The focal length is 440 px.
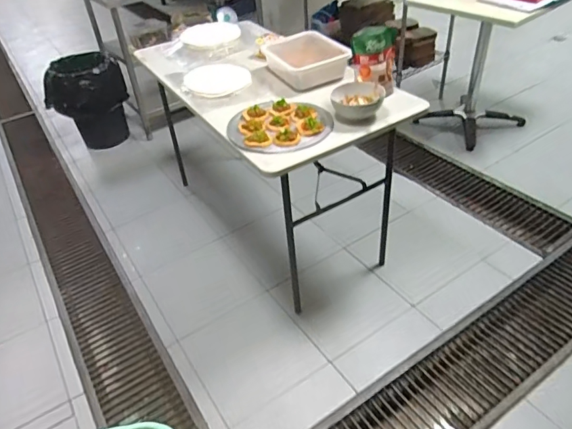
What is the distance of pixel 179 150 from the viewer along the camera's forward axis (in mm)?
2636

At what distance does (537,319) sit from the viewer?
1787mm

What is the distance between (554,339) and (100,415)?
1688mm

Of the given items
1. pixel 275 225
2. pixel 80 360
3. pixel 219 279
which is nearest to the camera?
pixel 80 360

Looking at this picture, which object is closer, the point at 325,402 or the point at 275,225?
the point at 325,402

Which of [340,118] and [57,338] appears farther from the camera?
[57,338]

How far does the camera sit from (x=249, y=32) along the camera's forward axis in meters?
2.262

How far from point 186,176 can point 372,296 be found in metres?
1.335

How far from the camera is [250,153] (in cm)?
128.8

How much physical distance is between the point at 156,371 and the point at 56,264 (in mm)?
892

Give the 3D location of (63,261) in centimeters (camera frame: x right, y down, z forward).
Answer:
(-116.1, 24.5, 226.1)

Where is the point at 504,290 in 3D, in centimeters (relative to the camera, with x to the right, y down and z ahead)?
(92.5, 32.3, 191.5)

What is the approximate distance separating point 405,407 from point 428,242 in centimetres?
91.6

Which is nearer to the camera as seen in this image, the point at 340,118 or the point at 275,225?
the point at 340,118

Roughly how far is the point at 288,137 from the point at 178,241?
1.156 metres

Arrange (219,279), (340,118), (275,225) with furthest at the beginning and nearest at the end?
(275,225) > (219,279) > (340,118)

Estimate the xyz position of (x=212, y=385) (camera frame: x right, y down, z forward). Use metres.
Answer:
(-0.269, 0.625, 1.607)

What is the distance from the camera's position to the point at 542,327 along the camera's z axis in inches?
68.90

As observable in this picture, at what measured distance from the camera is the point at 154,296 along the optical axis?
6.360 feet

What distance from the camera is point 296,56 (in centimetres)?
175.5

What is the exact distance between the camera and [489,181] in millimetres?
2529

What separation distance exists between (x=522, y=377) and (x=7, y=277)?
2308 millimetres

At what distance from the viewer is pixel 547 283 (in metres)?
1.946
